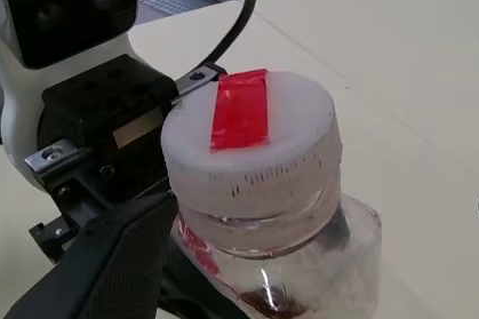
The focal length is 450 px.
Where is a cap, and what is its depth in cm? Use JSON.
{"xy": [271, 180], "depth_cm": 9.0}
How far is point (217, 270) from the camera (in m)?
0.118
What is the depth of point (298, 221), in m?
0.101
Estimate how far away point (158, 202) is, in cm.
8.8
